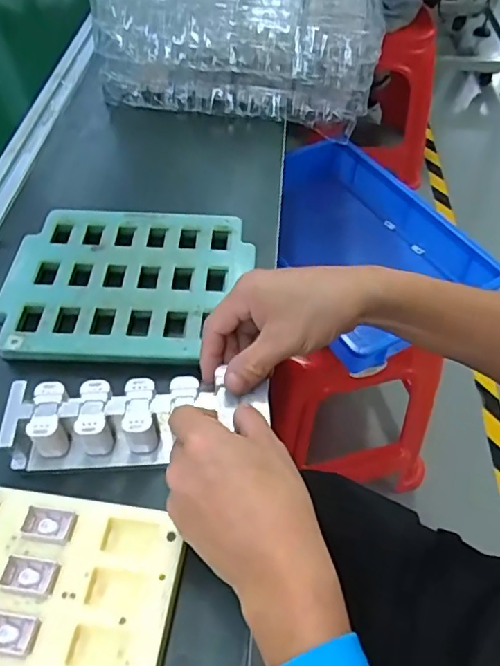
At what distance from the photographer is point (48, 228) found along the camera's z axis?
21.54 inches

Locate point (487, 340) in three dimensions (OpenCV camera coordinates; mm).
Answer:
(174, 5, 393)

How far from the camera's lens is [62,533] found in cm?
36.3

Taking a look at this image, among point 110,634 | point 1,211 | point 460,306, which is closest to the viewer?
point 110,634

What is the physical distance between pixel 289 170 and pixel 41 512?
2.684 ft

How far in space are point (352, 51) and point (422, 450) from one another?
868mm

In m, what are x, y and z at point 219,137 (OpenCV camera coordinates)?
(-0.041, -0.272, 0.746)

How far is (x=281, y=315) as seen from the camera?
1.254ft

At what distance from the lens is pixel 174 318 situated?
49.5 centimetres

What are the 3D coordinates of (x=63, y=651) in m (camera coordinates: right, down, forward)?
(-0.109, 0.186, 0.324)

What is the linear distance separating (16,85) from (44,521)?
3.861ft

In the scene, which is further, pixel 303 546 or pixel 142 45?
pixel 142 45

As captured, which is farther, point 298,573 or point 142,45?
point 142,45

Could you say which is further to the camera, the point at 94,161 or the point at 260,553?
the point at 94,161

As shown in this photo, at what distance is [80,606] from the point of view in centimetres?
33.8

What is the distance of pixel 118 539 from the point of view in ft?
1.191

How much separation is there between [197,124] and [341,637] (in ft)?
2.128

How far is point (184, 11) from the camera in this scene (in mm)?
653

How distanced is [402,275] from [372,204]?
2.071 feet

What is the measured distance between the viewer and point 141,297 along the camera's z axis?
0.497 meters

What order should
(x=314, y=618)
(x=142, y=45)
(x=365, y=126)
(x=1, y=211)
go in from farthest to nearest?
1. (x=365, y=126)
2. (x=142, y=45)
3. (x=1, y=211)
4. (x=314, y=618)

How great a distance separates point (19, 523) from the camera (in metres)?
0.366
